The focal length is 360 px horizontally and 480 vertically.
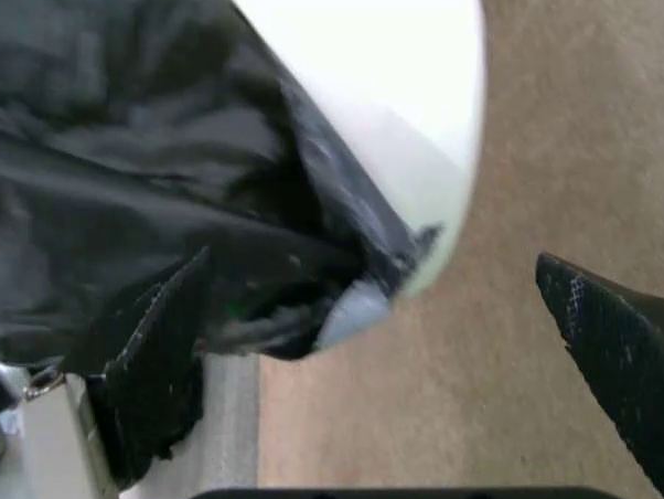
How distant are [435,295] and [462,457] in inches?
6.29

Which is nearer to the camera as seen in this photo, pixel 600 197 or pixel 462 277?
pixel 600 197

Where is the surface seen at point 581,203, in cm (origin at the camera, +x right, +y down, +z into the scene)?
(27.0, -3.7, 38.4)

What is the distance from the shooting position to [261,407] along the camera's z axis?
2.651 feet

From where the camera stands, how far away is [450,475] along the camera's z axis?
17.15 inches

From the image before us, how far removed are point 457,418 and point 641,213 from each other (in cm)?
25.4

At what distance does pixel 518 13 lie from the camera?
0.491 meters

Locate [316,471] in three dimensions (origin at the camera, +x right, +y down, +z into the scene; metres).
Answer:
(-0.028, 0.289, 0.622)

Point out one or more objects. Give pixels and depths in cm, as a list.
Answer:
- carpet (424, 422): 48.1 cm

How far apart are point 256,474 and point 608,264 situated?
0.696m

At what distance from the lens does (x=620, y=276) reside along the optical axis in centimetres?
34.4

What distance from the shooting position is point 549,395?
0.371 m

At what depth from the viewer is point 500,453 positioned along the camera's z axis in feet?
1.302

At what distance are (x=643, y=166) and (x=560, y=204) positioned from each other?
7.5 cm

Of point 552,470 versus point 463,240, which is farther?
point 463,240

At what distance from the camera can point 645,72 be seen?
361 mm

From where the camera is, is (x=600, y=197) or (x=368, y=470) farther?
(x=368, y=470)

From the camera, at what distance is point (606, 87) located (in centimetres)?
38.7
